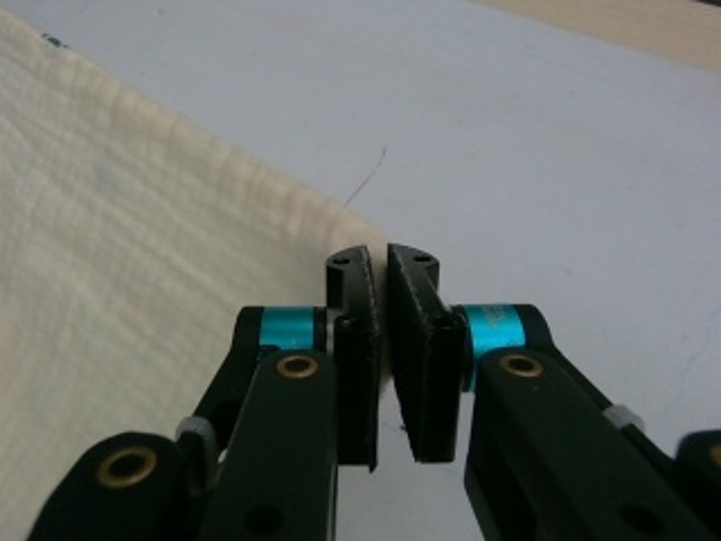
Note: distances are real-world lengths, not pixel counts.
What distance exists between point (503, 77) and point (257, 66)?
121 mm

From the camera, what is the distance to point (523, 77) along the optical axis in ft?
0.76

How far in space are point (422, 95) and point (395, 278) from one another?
151 mm

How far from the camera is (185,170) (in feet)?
0.68

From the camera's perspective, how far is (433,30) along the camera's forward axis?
0.25m

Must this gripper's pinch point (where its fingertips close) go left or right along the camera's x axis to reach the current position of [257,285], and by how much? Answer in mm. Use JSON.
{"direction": "left", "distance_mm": 38}

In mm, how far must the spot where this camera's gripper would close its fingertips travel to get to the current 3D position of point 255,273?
77

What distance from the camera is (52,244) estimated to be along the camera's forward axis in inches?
7.87

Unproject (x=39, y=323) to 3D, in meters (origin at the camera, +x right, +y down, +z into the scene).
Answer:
(-0.125, 0.021, 0.181)

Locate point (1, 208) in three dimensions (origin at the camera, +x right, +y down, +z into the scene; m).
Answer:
(-0.167, -0.029, 0.214)

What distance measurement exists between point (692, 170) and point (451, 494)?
156 mm

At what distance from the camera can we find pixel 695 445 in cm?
6.0

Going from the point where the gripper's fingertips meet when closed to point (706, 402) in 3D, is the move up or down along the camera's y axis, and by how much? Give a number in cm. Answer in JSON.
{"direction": "down", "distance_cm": 3.1}

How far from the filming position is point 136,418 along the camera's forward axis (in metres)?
0.16

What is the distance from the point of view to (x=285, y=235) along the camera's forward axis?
181 mm

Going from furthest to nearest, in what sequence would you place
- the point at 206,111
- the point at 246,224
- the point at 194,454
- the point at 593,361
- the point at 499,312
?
the point at 206,111
the point at 246,224
the point at 593,361
the point at 499,312
the point at 194,454

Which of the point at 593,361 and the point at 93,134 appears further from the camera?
the point at 93,134

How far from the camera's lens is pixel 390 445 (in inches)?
6.00

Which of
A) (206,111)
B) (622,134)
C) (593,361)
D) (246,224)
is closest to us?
(593,361)

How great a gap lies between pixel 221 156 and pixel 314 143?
0.141ft

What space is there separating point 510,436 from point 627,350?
0.12m

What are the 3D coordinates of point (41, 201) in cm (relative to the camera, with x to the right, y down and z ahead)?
(-14.5, -3.1, 21.2)

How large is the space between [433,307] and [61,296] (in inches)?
6.54

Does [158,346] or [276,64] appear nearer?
[158,346]

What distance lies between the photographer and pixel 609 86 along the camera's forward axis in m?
0.23

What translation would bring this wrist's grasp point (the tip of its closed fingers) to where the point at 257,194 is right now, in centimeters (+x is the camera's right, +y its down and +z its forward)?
(-4.1, -3.8, 7.8)

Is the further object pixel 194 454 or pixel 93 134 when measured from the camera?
pixel 93 134
